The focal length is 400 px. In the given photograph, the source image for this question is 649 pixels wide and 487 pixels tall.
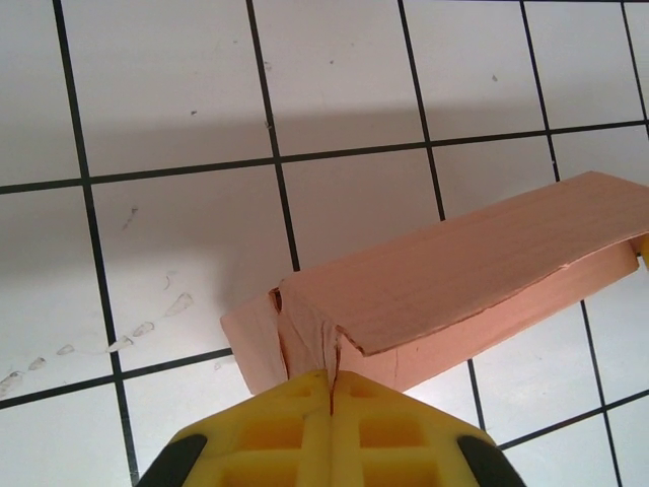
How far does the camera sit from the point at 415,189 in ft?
0.831

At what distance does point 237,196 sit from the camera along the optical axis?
22.3 centimetres

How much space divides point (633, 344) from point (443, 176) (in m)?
0.194

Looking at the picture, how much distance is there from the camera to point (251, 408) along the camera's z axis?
0.073 meters

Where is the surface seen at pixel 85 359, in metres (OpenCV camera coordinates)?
(-0.117, 0.056, 0.196)

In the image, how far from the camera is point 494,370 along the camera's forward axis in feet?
0.848

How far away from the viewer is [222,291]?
216mm

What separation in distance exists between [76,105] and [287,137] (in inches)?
4.34

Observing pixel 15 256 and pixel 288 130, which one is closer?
pixel 15 256

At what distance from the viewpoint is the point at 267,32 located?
235 mm

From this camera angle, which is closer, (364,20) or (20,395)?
(20,395)

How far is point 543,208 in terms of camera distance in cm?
13.1

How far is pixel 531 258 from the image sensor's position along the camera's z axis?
10.3 centimetres

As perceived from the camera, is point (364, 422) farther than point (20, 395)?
No

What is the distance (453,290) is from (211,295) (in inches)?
6.03

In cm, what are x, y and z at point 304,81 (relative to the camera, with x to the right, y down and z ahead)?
(-1.1, -9.8, 23.9)

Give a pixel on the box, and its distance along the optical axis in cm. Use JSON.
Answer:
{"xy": [456, 274], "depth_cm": 9.8}

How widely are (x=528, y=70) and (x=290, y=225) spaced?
211mm
